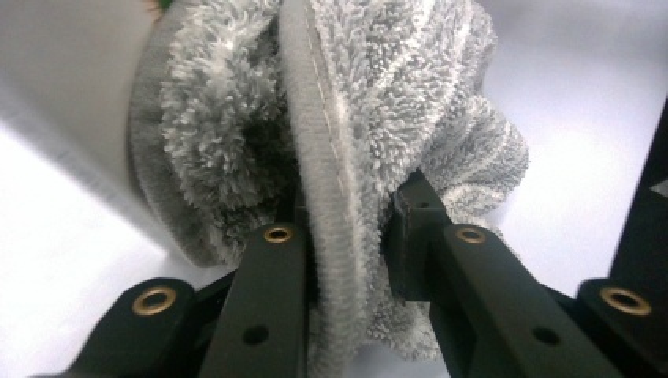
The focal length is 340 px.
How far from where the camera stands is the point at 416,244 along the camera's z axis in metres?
0.080

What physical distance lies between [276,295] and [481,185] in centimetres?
8.3

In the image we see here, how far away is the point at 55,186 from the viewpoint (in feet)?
0.447

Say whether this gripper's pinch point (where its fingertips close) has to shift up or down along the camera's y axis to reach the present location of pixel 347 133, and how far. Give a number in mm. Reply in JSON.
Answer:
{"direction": "up", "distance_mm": 18}

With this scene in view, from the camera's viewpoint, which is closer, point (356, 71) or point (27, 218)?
point (356, 71)

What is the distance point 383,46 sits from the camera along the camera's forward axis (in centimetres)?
8.4

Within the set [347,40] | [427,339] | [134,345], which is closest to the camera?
[134,345]

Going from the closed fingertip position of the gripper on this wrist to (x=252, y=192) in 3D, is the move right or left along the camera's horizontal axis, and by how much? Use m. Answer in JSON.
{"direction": "left", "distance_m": 0.032}

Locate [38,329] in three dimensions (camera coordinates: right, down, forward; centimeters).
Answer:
(-10.0, 4.8, 11.5)

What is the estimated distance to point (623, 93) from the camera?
19.9 centimetres

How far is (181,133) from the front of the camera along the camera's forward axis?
81mm

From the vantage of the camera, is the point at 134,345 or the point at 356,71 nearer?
the point at 134,345

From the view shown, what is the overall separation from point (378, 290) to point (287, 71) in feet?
0.199

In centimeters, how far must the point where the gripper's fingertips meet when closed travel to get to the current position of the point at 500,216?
7.6

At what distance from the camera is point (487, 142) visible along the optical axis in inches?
4.18

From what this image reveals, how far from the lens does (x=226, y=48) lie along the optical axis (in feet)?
0.253

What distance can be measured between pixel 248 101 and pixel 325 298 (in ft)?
0.161

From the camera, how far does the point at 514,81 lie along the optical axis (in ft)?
0.632

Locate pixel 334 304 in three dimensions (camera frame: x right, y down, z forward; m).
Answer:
(0.001, 0.026, 0.075)

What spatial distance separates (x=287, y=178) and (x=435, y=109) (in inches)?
1.73

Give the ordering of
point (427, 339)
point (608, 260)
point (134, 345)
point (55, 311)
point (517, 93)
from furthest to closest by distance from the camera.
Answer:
point (517, 93), point (608, 260), point (55, 311), point (427, 339), point (134, 345)

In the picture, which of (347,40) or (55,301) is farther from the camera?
(55,301)

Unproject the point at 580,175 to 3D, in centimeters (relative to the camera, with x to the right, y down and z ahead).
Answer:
(12.3, -0.6, 16.8)

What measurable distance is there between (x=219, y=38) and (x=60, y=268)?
108 mm

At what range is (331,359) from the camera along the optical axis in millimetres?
79

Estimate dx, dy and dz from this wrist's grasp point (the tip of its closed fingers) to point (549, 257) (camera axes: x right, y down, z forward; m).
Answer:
(0.083, 0.023, 0.034)
